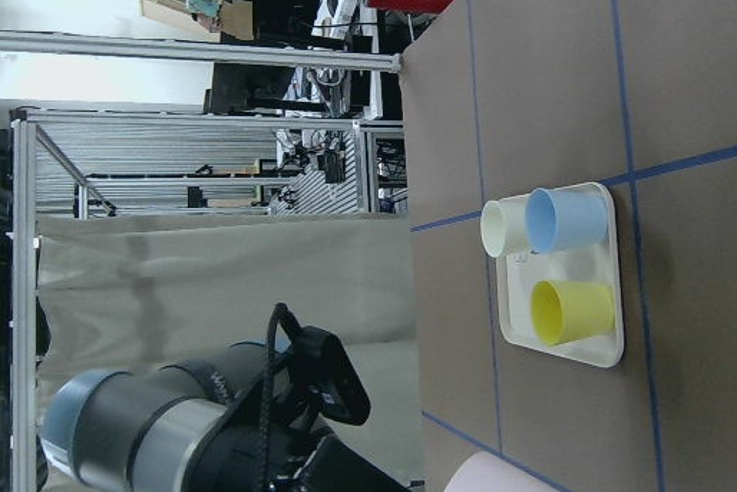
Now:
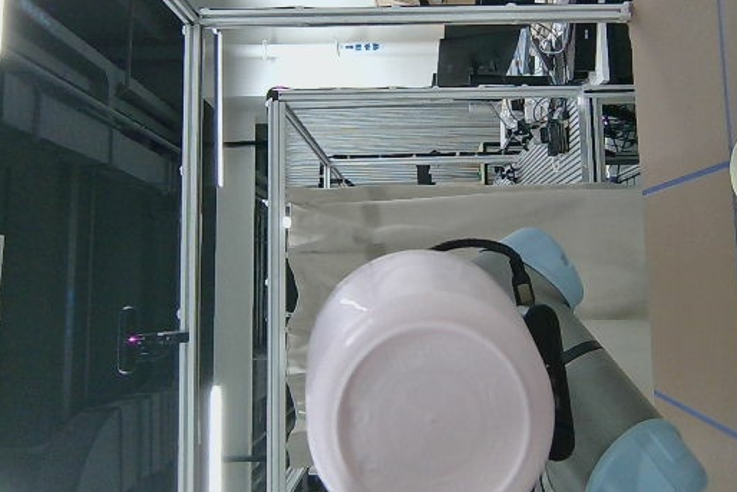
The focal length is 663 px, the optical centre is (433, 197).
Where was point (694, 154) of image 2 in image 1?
[454, 201]
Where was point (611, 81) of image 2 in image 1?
[384, 116]
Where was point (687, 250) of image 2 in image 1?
[448, 285]
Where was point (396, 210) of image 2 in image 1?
[166, 241]
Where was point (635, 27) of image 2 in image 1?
[405, 78]
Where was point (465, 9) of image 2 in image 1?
[239, 49]
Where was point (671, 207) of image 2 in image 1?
[435, 245]
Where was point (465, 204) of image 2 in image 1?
[241, 235]
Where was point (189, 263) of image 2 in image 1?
out of view
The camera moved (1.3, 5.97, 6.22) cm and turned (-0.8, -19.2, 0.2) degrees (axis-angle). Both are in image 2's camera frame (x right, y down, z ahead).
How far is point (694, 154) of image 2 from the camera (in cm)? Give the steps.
Same point in image 1: (454, 201)
Lens distortion: small
With the camera's turn undone = (454, 201) rotated by (0.8, 19.2, -0.2) degrees = (688, 191)
Disparity in y = 191 − 154 = 37 px
Pixels from centre = 191 − 197 = -6 px
Depth = (focal length × move down − pixels from centre × move ahead) / disparity = (663 × 5.97 − (-6) × 6.22) / 37 = (3958.11 − (-37.32)) / 37 = 3995.43 / 37 = 108.0 cm
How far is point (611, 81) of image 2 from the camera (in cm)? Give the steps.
Same point in image 1: (384, 116)
Lens distortion: small
With the camera's turn undone = (384, 116) rotated by (0.8, 19.2, -0.2) degrees = (610, 104)
Disparity in y = 104 − 81 = 23 px
Pixels from centre = 104 − 197 = -93 px
Depth = (focal length × move down − pixels from centre × move ahead) / disparity = (663 × 5.97 − (-93) × 6.22) / 23 = (3958.11 − (-578.46)) / 23 = 4536.57 / 23 = 197.2 cm
